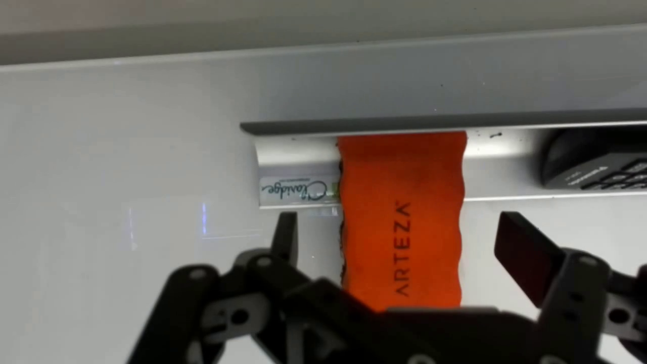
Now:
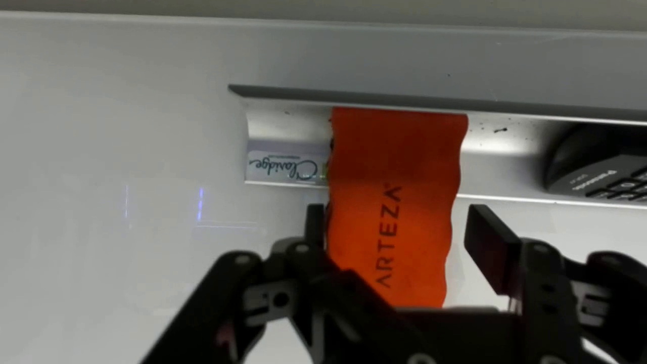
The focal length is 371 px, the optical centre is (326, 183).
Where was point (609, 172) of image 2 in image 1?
[601, 168]
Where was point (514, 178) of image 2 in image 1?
[512, 178]
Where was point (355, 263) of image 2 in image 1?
[373, 276]
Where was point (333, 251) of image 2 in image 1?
[351, 266]
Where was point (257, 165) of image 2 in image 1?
[269, 190]
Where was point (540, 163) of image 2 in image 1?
[536, 161]
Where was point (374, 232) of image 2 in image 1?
[389, 246]
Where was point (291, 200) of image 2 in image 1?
[306, 220]
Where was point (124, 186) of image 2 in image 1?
[144, 222]
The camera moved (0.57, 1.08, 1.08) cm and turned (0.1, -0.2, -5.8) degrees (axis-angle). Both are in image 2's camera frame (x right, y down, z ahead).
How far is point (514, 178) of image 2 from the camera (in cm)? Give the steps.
Same point in image 1: (512, 178)
Lens distortion: small
Without the rotation = (512, 178) rotated by (-0.1, 0.2, 5.8) degrees = (513, 198)
Shift in y = 198 − 178 = 20 px
Pixels from centre = 198 − 183 = 15 px
Depth = (focal length × move down − pixels from centre × move ahead) ÷ shift = (371 × 1.08 − 15 × 1.08) ÷ 20 = (400.68 − 16.2) ÷ 20 = 384.48 ÷ 20 = 19.2 cm
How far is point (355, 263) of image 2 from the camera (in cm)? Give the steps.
Same point in image 1: (373, 276)
Lens distortion: small
Without the rotation = (373, 276) rotated by (-0.1, 0.2, 5.8) degrees = (365, 281)
Shift in y = 281 − 263 = 18 px
Pixels from centre = 281 − 183 = 98 px
Depth = (focal length × move down − pixels from centre × move ahead) ÷ shift = (371 × 1.08 − 98 × 1.08) ÷ 18 = (400.68 − 105.84) ÷ 18 = 294.84 ÷ 18 = 16.4 cm
